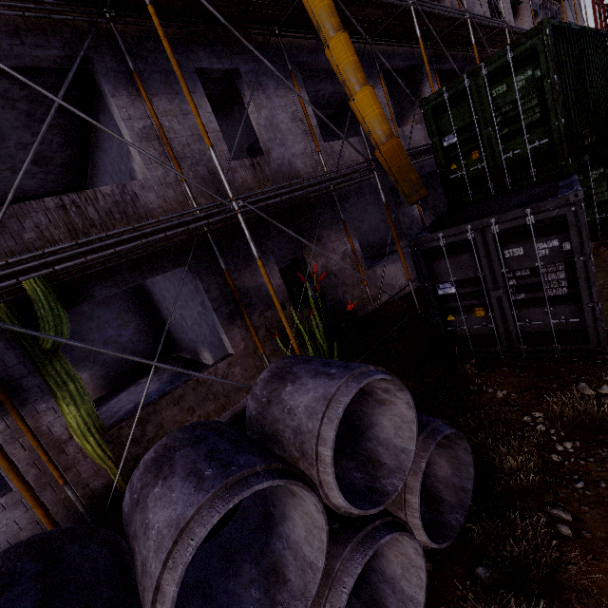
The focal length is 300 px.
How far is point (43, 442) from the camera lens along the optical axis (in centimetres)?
486

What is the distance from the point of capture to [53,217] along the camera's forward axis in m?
5.07

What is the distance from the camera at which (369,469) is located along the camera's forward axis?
3008 mm

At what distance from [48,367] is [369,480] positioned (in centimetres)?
519

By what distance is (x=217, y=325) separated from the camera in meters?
6.88

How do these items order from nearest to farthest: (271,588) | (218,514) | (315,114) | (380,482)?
(218,514) < (271,588) < (380,482) < (315,114)

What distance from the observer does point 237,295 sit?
6.69 metres

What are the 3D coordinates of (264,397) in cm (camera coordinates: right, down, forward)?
(-39, 93, 303)

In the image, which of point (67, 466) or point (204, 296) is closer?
point (67, 466)

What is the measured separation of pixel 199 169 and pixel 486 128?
617 cm

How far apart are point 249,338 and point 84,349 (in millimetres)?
8566

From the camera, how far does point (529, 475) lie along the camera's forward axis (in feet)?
11.1

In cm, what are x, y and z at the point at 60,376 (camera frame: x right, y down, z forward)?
(-400, 119, 500)

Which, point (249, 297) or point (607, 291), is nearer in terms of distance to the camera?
point (249, 297)

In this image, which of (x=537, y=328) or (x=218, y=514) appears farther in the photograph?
(x=537, y=328)

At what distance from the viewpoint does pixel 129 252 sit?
217 inches

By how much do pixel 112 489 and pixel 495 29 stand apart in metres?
21.0

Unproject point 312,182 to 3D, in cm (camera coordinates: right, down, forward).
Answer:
(16, -247, 619)

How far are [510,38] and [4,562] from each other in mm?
23656

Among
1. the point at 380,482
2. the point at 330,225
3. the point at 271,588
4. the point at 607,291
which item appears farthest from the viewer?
the point at 607,291

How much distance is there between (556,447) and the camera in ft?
12.0

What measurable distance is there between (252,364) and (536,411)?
5298 millimetres

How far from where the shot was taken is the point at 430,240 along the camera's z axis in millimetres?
5441
